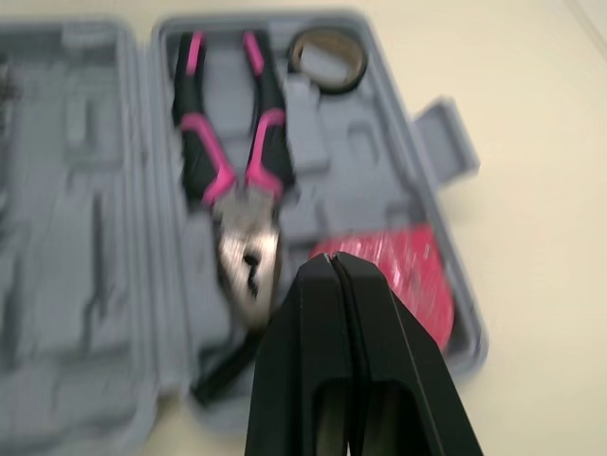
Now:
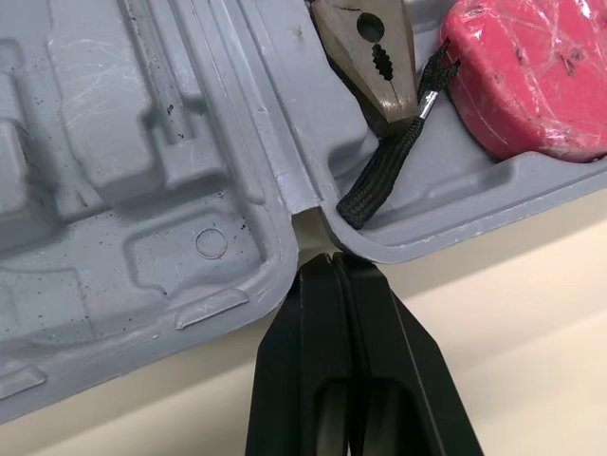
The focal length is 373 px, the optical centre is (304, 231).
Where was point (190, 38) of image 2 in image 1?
[129, 255]
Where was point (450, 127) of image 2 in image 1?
hidden
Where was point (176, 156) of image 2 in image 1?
[103, 329]
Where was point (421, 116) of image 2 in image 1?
hidden
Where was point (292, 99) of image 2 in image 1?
[184, 304]
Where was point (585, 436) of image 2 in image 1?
out of view
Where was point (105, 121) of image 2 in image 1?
[61, 303]
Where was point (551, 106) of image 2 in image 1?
hidden
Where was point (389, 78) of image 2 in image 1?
[255, 294]
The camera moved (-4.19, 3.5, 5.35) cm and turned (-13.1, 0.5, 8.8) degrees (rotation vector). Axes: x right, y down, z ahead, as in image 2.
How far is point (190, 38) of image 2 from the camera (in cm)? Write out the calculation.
In image 1: (129, 255)
Lens distortion: small
With the camera's turn undone = (129, 255) rotated by (13.1, -0.5, -8.8) degrees = (124, 197)
Parallax in y = 197 − 38 = 159 px
Pixels from centre = 197 − 231 = -34 px
Depth = (focal length × move down − pixels from centre × move ahead) / parallax = (373 × 3.5 − (-34) × 5.35) / 159 = (1305.5 − (-181.9)) / 159 = 1487.4 / 159 = 9.4 cm
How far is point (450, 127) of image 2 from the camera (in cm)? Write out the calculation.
In image 1: hidden, so can't triangulate
Depth ≈ 11.2 cm
